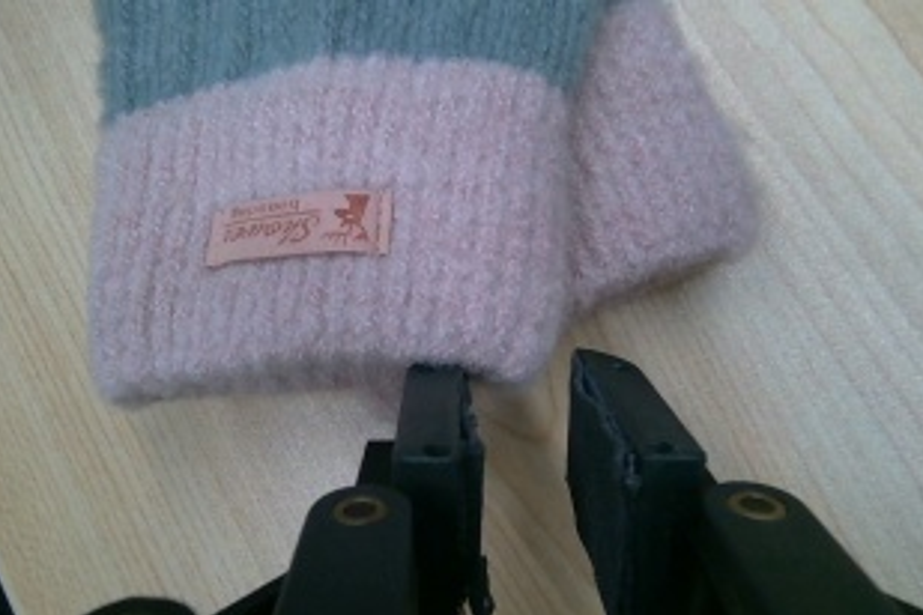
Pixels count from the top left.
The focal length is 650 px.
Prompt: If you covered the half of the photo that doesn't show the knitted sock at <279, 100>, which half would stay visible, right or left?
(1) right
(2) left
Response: (2)

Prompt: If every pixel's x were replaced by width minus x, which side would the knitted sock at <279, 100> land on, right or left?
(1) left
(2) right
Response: (2)

